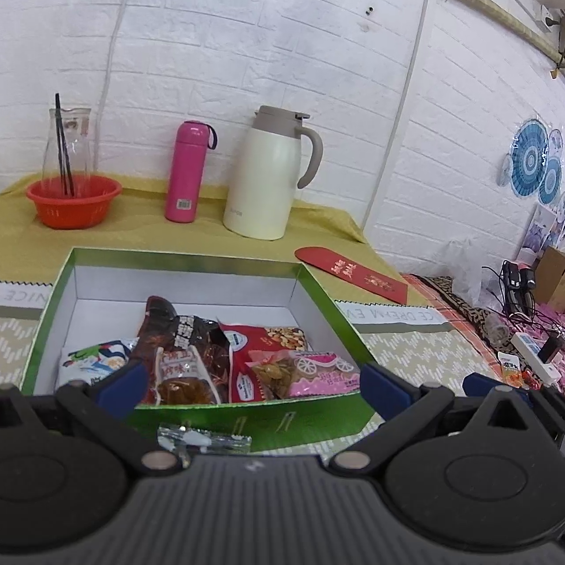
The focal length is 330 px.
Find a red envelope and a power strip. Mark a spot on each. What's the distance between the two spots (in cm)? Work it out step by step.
Red envelope: pixel (324, 259), depth ~ 61.6 cm
Power strip: pixel (525, 344), depth ~ 64.5 cm
Gap across the image ~ 61.5 cm
Depth gap = 64.5 - 61.6 = 2.9 cm
Total distance = sqrt(gap across the image**2 + depth gap**2) = sqrt(61.5**2 + 2.9**2) = 61.6 cm
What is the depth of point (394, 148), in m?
0.728
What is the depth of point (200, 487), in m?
0.051
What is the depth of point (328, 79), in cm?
61.2
